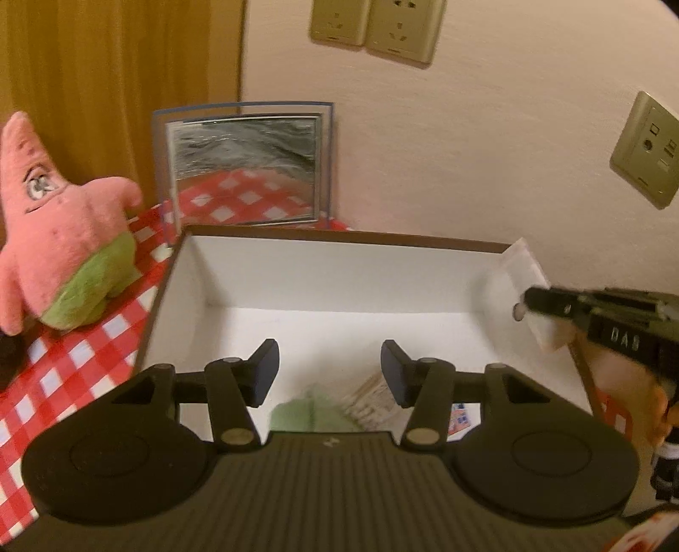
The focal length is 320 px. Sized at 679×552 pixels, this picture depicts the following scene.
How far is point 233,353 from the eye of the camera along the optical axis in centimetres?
29.8

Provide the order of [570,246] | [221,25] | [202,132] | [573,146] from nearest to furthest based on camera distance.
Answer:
1. [573,146]
2. [570,246]
3. [202,132]
4. [221,25]

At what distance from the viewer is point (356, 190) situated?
43.0 cm

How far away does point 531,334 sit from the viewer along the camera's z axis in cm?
27.6

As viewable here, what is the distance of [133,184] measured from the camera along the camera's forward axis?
1.100ft

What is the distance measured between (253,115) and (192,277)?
7.87 inches

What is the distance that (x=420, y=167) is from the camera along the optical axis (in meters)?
0.353

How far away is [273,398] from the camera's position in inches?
10.76

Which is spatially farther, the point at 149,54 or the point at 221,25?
the point at 221,25

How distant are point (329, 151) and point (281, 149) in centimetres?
6.1

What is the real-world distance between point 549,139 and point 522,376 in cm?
27.6

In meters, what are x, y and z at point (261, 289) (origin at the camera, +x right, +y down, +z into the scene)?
(-0.071, 0.018, 0.312)

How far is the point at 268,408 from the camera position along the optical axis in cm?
26.6

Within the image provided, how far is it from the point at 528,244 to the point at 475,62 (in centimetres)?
20.7

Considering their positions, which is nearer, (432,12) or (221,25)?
(432,12)

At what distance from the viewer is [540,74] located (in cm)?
21.1

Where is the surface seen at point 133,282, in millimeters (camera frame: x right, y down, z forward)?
(-244, 14, 334)

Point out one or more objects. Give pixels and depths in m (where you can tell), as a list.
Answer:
- thin white packet [524, 276]
- brown cardboard box [382, 244]: 0.276 m
